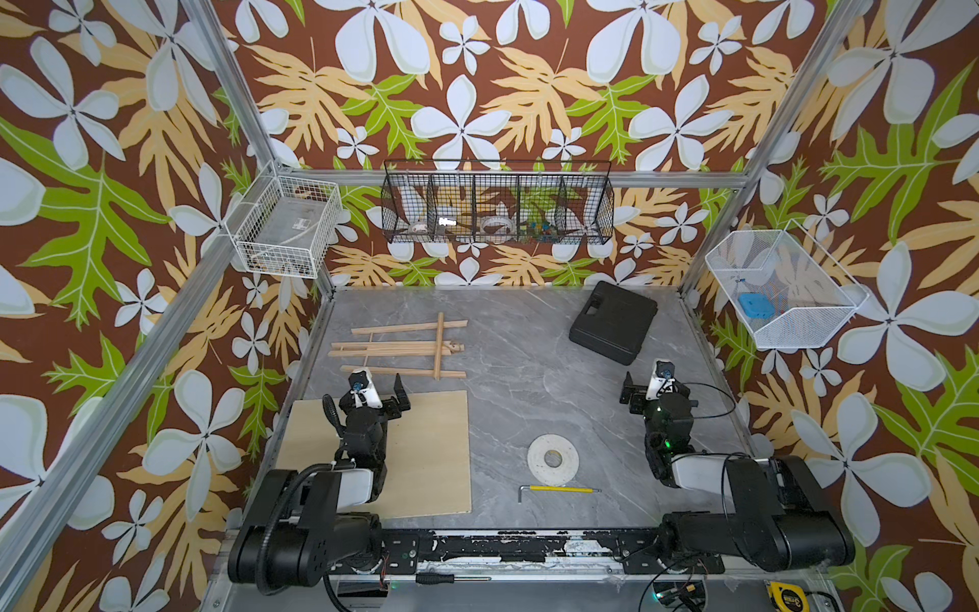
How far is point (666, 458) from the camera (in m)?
0.68
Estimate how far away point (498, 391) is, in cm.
99.9
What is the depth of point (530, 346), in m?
1.09
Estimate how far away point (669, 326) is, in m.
1.14
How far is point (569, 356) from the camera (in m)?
1.07
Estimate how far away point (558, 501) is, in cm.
82.6
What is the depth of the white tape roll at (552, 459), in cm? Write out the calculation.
True size ≈ 12.3 cm
Edge pixels: (534, 477), (571, 441)
Size in the image = √((571 - 534)² + (477 - 441)²) = 52 px
Focal length ≈ 370 px
Depth = focal length · true size / size in the image = 370 · 12.3 / 52 = 87.5 cm
